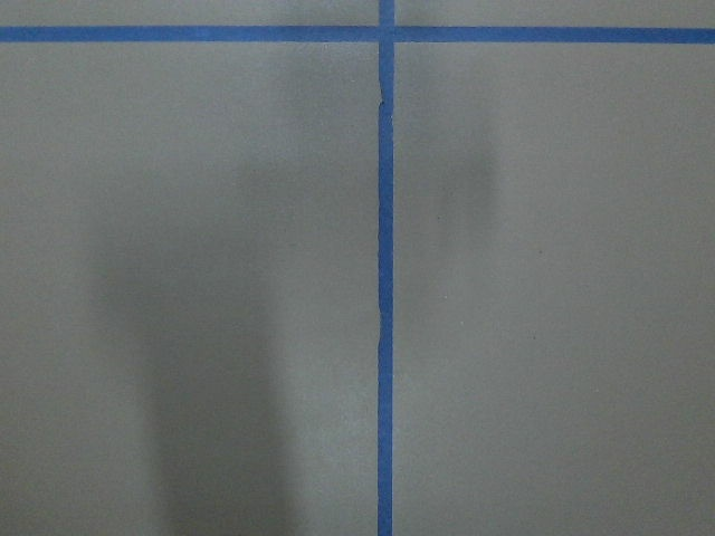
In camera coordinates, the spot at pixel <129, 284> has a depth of 346 millimeters.
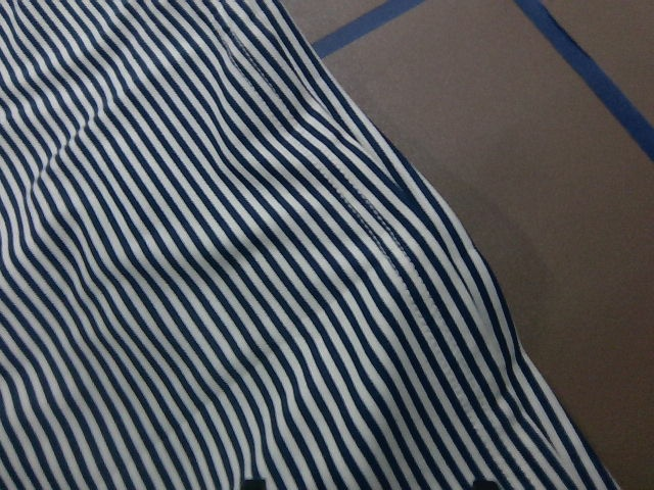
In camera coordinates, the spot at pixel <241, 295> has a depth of 192 millimeters.
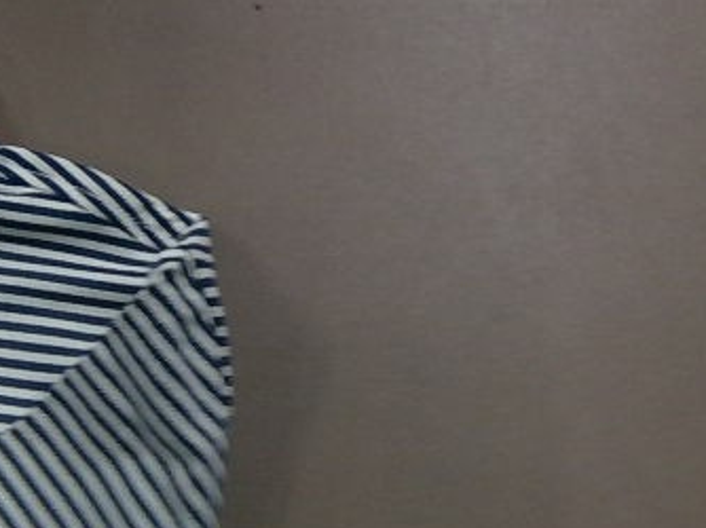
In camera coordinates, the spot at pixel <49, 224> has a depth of 330 millimeters.
